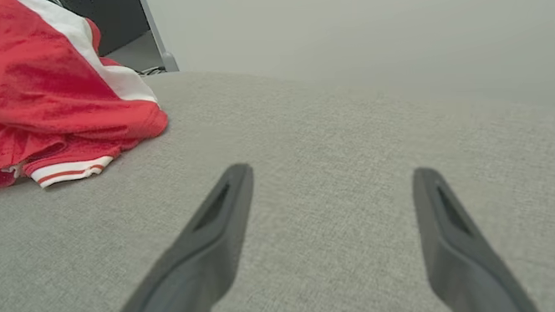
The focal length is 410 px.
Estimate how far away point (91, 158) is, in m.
0.344
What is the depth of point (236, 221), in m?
0.089
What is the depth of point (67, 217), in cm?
29.8
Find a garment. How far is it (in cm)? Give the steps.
Pixel: (38, 92)
Opposite edges: (31, 179), (92, 21)
Span in the image = √((92 - 31)² + (179 - 21)²) = 169 px
Real span ≈ 15.2 cm
Distance = focal length × real span / span in the image = 410 × 15.2 / 169 = 36.9 cm
